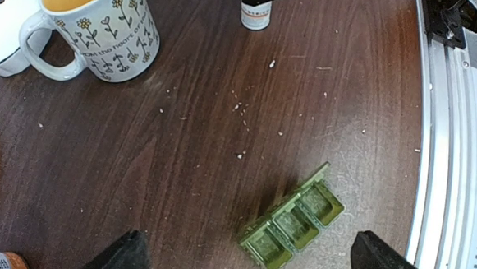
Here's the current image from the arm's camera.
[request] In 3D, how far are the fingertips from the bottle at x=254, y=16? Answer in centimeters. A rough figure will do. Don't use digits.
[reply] twenty-four centimetres
